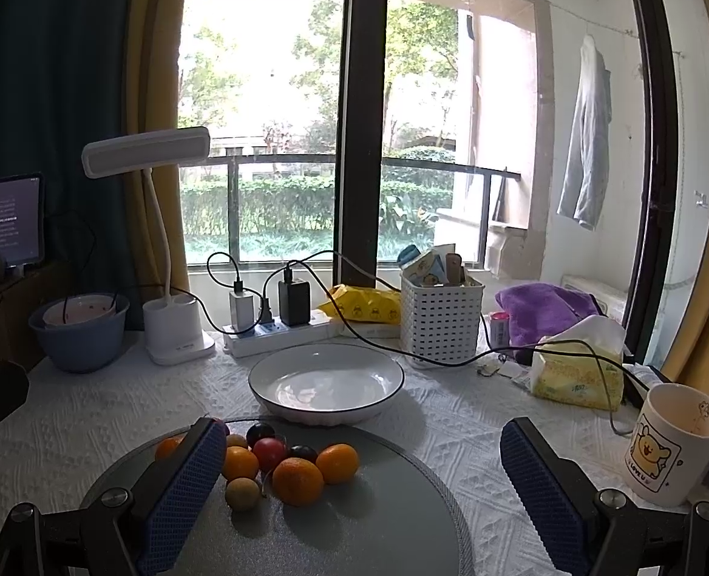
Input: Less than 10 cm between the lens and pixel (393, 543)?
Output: no
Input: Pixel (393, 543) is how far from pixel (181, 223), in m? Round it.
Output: Around 0.52 m.
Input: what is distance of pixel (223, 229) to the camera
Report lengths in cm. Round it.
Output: The depth is 200 cm.
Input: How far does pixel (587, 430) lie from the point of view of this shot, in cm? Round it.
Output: Maybe 33 cm.
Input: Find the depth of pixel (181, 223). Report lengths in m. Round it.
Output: I'd estimate 0.54 m.
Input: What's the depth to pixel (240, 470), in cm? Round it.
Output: About 26 cm from the camera.
